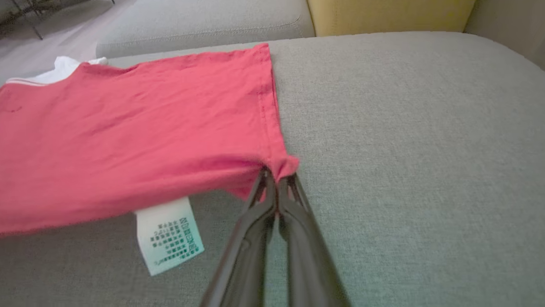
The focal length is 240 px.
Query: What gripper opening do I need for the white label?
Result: A grasp on the white label requires a jaw opening of about 4.1cm.
